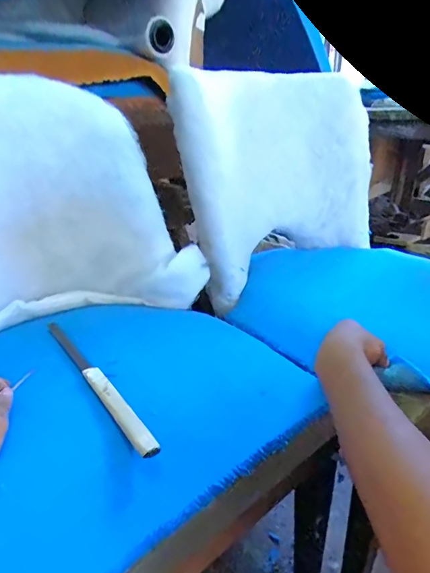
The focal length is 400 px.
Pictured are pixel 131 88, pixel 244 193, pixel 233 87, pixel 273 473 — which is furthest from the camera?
pixel 131 88

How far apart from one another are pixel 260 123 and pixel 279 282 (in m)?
0.31

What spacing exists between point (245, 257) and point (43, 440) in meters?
0.59

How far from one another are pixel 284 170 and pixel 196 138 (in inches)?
9.41

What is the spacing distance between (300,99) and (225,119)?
23.8 centimetres

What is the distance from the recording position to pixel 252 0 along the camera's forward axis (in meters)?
1.21

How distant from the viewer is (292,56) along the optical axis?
135.2cm

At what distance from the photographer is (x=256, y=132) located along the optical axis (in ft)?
2.58

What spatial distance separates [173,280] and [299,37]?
1.07 meters

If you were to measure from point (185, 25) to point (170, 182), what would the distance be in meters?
0.46

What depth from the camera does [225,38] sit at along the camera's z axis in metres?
1.23

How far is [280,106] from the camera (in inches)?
32.05

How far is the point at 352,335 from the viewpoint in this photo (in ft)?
1.53

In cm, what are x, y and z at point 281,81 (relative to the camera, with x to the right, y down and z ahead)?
(13.7, -42.2, 83.2)

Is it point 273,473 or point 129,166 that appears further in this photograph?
point 129,166

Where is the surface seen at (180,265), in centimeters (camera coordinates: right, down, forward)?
(-5.9, -3.5, 69.4)

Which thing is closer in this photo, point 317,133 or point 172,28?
point 317,133

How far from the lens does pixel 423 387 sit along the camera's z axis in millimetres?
523

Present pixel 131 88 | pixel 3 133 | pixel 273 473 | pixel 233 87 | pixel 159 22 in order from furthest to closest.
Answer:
pixel 131 88
pixel 159 22
pixel 233 87
pixel 3 133
pixel 273 473

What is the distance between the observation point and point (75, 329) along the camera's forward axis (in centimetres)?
65.1

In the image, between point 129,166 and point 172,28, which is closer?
point 129,166

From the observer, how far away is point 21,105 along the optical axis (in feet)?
2.08

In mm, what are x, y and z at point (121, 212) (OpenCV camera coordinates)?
(-188, -149, 814)
